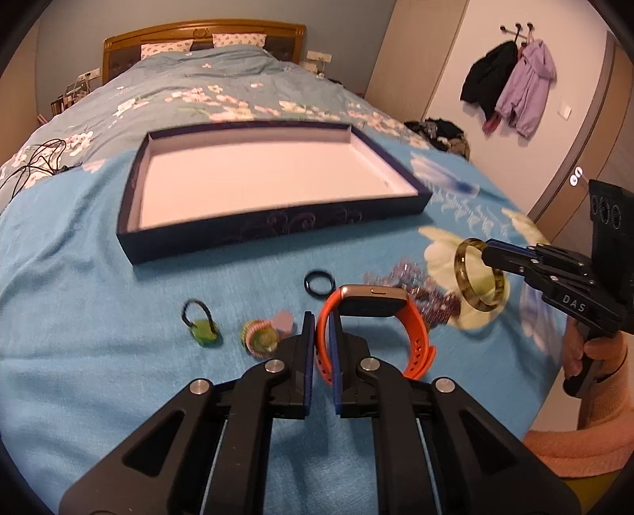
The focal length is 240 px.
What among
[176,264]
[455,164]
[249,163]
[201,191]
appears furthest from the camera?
[455,164]

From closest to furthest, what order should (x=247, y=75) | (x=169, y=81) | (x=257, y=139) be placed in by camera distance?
(x=257, y=139) < (x=169, y=81) < (x=247, y=75)

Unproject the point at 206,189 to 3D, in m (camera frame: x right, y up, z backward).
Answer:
(-0.109, 0.063, -0.211)

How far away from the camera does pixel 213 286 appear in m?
0.151

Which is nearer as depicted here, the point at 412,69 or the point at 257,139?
the point at 257,139

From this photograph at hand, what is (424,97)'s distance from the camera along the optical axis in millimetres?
1626

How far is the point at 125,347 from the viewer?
10.5 centimetres

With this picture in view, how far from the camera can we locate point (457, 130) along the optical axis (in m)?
1.382

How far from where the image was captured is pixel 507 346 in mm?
168

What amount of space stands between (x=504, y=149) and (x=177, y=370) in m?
1.843

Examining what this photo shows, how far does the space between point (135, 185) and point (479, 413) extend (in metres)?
0.264

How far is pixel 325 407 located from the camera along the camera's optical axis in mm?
117

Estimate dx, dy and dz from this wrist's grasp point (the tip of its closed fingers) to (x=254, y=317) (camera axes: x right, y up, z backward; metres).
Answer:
(-0.040, -0.003, -0.014)

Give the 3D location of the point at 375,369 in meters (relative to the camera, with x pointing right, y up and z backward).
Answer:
(0.018, -0.036, -0.070)

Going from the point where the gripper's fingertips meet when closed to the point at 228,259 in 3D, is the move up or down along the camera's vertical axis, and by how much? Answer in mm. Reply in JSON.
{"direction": "up", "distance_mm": 32}

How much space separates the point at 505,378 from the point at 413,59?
244.4cm

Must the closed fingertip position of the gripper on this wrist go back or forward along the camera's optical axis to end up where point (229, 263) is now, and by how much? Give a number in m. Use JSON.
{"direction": "forward", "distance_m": 0.035}

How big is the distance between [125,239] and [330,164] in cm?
24.4

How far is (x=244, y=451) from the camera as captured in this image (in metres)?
0.038

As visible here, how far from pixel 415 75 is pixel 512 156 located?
45.44 inches

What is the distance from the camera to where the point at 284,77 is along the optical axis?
44.25 inches

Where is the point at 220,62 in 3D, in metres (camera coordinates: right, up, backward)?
(-0.665, 1.297, -1.157)

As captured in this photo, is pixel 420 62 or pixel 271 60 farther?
pixel 420 62

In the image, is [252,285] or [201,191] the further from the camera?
[201,191]

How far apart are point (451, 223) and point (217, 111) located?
0.537m

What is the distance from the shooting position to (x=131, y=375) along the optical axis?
0.096m

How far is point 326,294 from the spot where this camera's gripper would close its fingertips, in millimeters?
38
